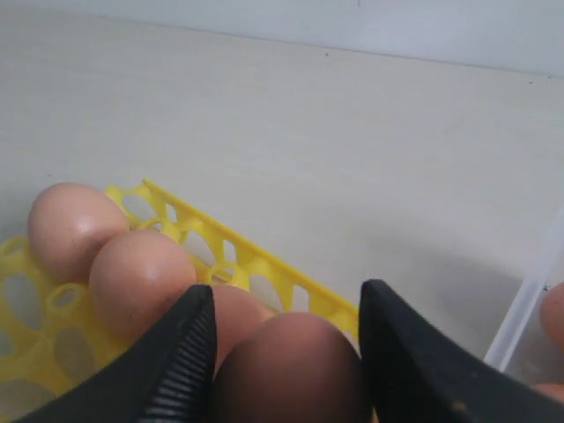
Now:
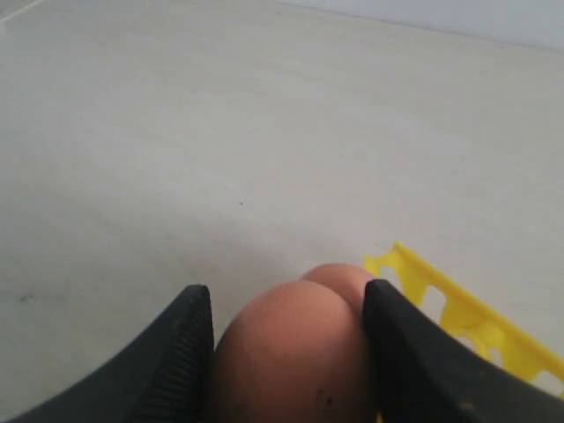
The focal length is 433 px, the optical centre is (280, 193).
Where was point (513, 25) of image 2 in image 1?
[280, 28]
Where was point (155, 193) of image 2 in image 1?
out of view
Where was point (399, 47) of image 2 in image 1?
[201, 49]
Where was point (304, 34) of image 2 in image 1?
[127, 43]
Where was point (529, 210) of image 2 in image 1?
[268, 156]
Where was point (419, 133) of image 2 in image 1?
[204, 112]
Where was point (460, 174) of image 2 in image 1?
[227, 138]
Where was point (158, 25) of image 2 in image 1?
out of view
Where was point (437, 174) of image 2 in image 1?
[211, 140]
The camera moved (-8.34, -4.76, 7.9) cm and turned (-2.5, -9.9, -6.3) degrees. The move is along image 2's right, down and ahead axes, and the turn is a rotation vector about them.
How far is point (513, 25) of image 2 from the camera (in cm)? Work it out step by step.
Match in image 1: (280, 28)
Lens distortion: small
Corrected for the turn = (280, 28) rotated by (2.5, 9.9, 6.3) degrees = (376, 8)
Shift in x = 376 - 513 = -137 px
Pixels from centre = 376 - 280 = 96 px
Depth = (focal length * move right - pixels from centre * move ahead) / shift = (433 * (-8.34) - 96 * 7.9) / (-137) = (-3611.22 - 758.4) / (-137) = -4369.62 / (-137) = 31.9 cm
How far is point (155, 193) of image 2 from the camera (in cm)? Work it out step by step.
Match in image 1: out of view, so can't triangulate
Depth by eye ~ 28.7 cm
